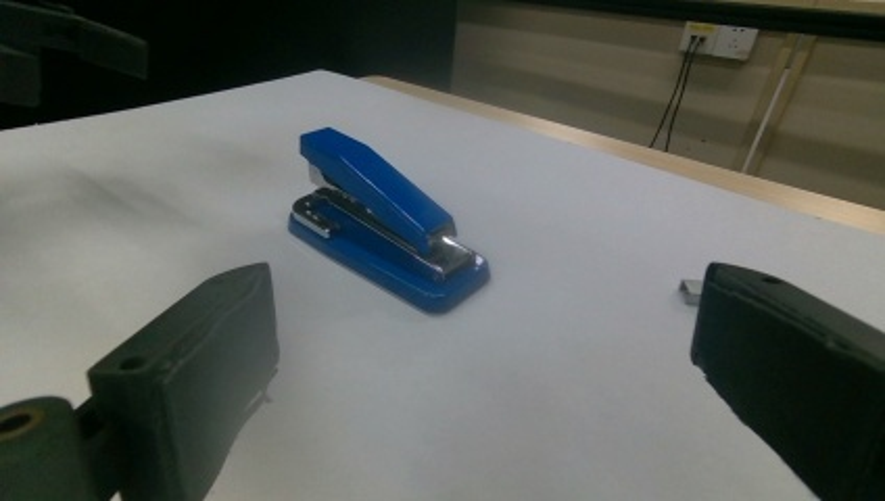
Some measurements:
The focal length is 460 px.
the stapler at pixel [366, 220] width estimate = 5.7 cm
